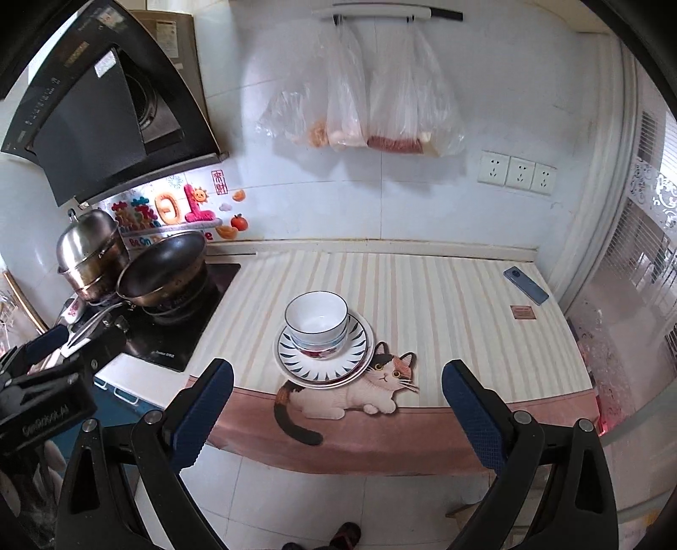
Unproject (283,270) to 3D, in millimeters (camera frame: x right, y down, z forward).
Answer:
(-162, -51, 775)

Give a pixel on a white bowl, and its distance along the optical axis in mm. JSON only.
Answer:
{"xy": [316, 320], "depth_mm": 508}

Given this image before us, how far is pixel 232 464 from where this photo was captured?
0.982 meters

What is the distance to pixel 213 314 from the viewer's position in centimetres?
66.1

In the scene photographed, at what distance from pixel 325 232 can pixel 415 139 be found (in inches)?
15.96

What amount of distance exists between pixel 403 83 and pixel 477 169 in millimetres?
311

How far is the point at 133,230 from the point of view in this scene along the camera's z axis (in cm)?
85.2

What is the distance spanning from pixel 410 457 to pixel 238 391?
1.216 ft

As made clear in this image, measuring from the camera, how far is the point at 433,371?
1.639ft

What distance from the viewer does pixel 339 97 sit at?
1.446 feet

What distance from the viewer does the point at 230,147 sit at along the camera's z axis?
61.7cm

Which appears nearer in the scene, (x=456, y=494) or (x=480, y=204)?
(x=480, y=204)

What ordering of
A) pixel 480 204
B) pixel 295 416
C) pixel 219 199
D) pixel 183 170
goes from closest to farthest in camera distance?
1. pixel 295 416
2. pixel 183 170
3. pixel 480 204
4. pixel 219 199

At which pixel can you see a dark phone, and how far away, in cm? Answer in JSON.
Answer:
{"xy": [526, 284], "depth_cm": 64.6}

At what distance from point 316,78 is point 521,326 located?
76.4cm

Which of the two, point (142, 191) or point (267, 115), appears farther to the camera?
point (142, 191)

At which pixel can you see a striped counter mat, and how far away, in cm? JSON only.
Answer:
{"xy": [423, 296], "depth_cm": 65.5}

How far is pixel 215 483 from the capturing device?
89.5 cm

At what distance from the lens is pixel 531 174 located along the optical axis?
54.2 centimetres

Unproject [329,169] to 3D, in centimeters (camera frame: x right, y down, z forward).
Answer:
(-2.0, -31.4, 64.7)
